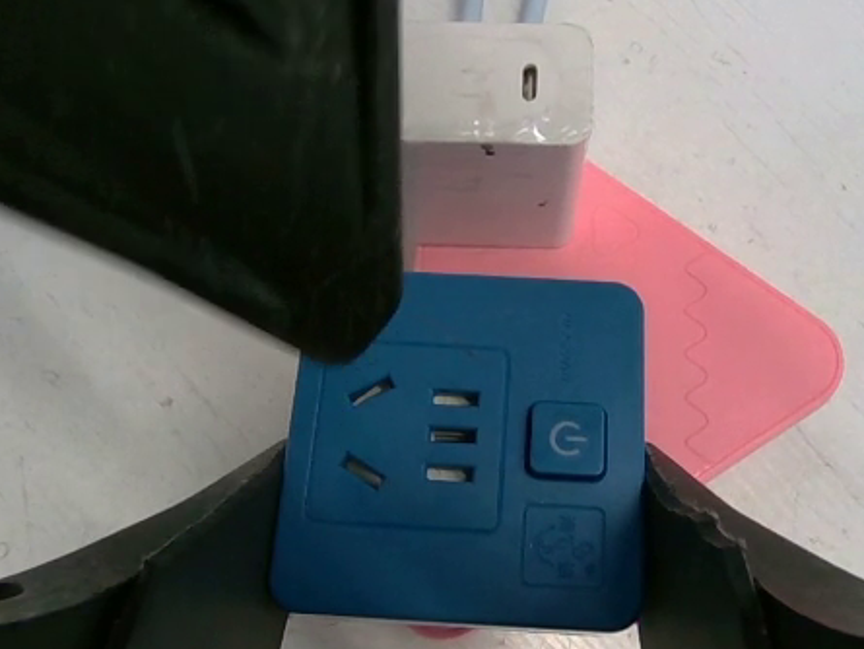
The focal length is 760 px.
<question>To drag the blue cube socket across to the white charger, does it go up or down in the image?</question>
<answer>Up.</answer>
<question>Check this for me: is the blue cube socket narrower than 0.03 m? (yes/no)</question>
<answer>No.</answer>
